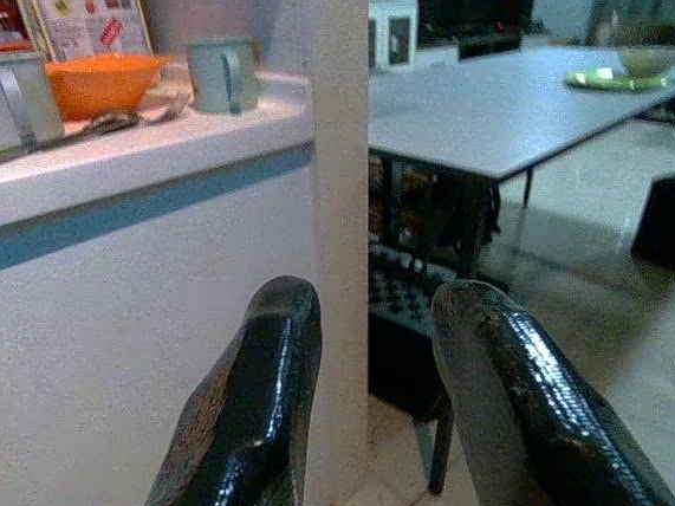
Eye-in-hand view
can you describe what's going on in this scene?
two dark, shiny gripper fingers point into an indoor room. on the left there's a white counter with a blue stripe, holding mugs, an orange bowl and some cutlery. on the right, past a wall edge, there's a big table with a green plate on it and a shiny tiled floor below.

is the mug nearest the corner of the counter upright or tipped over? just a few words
it's standing upright

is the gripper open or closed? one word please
open

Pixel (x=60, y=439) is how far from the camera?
around 47.9 cm

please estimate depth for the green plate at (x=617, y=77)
around 109.5 cm

